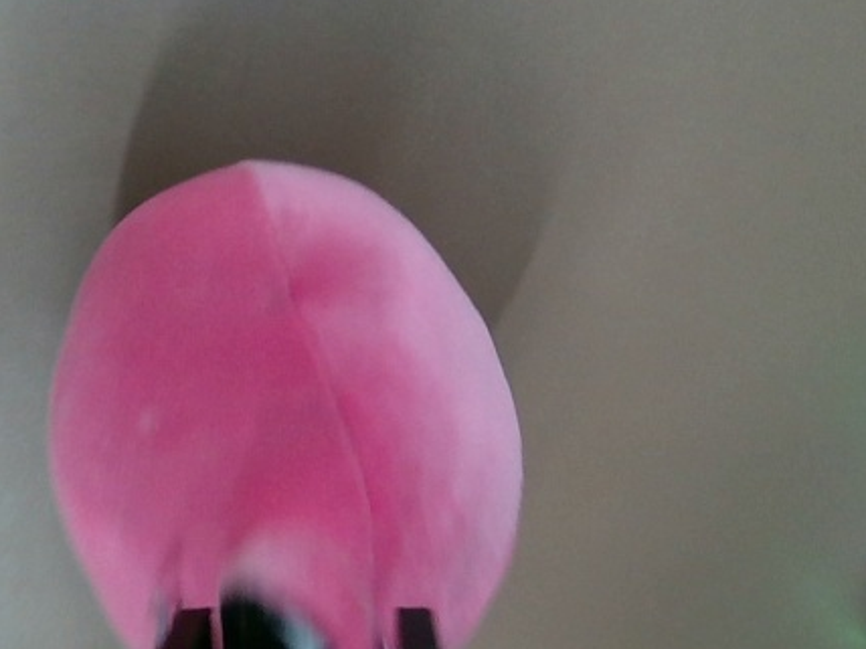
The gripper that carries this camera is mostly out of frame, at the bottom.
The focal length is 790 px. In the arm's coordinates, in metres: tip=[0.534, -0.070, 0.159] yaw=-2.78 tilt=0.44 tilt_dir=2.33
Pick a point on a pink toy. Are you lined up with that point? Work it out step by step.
Pink toy: pixel (284, 429)
Going straight down, the gripper lands at: (303, 647)
Error right in the picture ≈ 0.002 m
Error up in the picture ≈ 0.037 m
Picture right, in the arm's axes = (cos(yaw), sin(yaw)) = (cos(-2.78), sin(-2.78)) = (-0.935, -0.354)
Picture up, in the arm's axes = (-sin(yaw), cos(yaw)) = (0.354, -0.935)
Move = error right × picture right + error up × picture up = 0.002 × (-0.935, -0.354) + 0.037 × (0.354, -0.935) = (0.011, -0.035) m
Goal = tip + move = (0.534, -0.070) + (0.011, -0.035) = (0.545, -0.105) m
Distance to move = √(0.011² + (-0.035)²) = 0.037 m
Lined up (within 0.02 m)? 0.037 ≥ 0.02, so no
